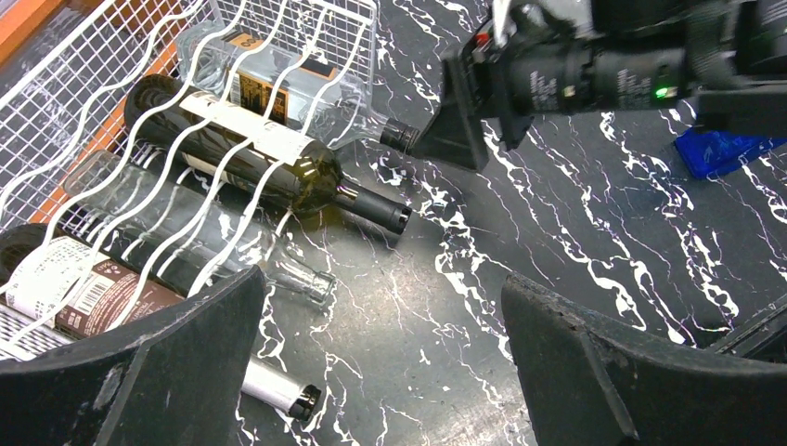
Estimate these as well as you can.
**Question:** If I tell the robot to shift its gripper rightward in the camera frame, will that help it reach the wine bottle seen at <45, 283>?
**Answer:** No.

**Question:** If the arm reached for the image centre instead of the wine bottle seen at <45, 283>, which way would it be off from the wine bottle seen at <45, 283>, right or left?
**Answer:** Right.

